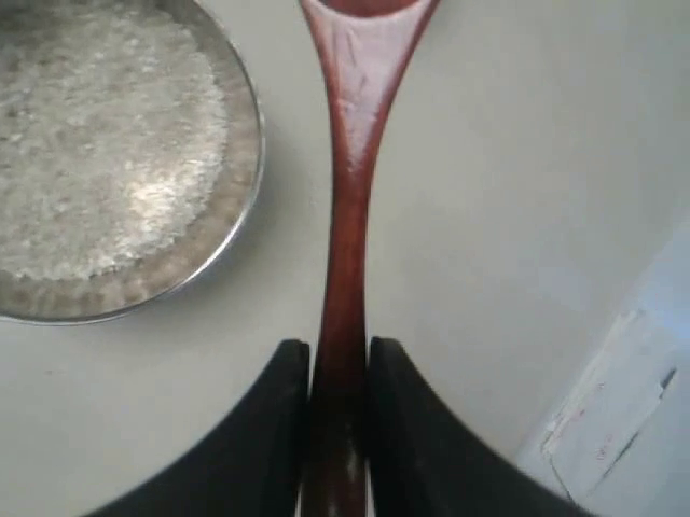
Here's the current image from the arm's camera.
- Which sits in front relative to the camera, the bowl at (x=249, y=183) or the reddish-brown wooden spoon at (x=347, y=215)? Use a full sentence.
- The bowl at (x=249, y=183) and the reddish-brown wooden spoon at (x=347, y=215) differ in depth, and the closer of them is the reddish-brown wooden spoon.
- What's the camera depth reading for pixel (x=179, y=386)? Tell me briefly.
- Pixel (x=179, y=386) appears at a camera distance of 314 millimetres.
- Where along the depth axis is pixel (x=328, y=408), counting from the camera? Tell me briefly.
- The scene depth at pixel (x=328, y=408) is 100 millimetres.
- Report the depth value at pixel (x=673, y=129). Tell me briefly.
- The scene depth at pixel (x=673, y=129) is 511 millimetres.
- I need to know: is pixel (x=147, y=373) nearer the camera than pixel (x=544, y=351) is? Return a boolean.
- True
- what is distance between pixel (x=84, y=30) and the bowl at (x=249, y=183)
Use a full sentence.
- A string stretched from pixel (x=84, y=30) to the bowl at (x=249, y=183) would measure 86 millimetres.
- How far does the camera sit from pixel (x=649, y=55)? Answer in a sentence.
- The distance from the camera to pixel (x=649, y=55) comes out to 461 millimetres.
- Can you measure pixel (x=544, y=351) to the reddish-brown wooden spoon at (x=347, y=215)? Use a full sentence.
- The segment joining pixel (x=544, y=351) and the reddish-brown wooden spoon at (x=347, y=215) has a length of 454 millimetres.
